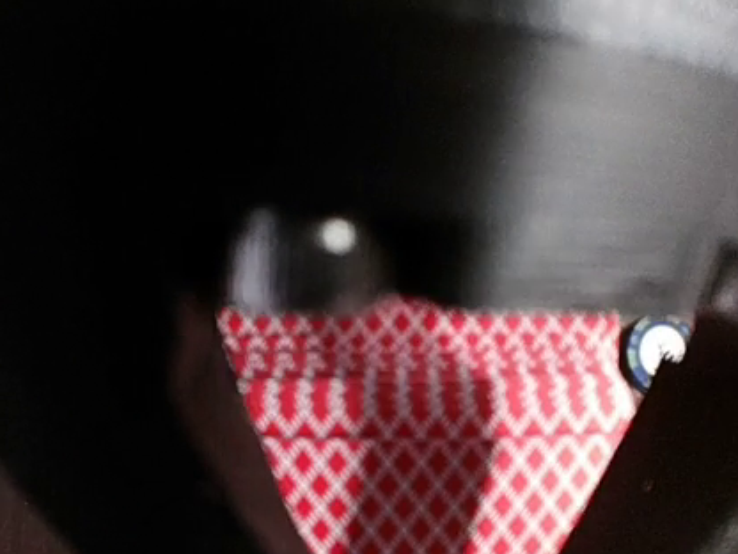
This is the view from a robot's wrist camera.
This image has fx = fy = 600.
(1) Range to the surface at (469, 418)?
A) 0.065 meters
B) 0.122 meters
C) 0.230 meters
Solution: A
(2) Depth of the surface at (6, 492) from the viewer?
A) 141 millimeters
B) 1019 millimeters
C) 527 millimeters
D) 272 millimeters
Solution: D
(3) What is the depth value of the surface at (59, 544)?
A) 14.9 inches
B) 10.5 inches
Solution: B
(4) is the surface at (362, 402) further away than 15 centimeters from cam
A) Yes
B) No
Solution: B
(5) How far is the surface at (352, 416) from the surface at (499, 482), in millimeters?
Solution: 19 millimeters
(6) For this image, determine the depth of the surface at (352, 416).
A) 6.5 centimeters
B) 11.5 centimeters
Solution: A
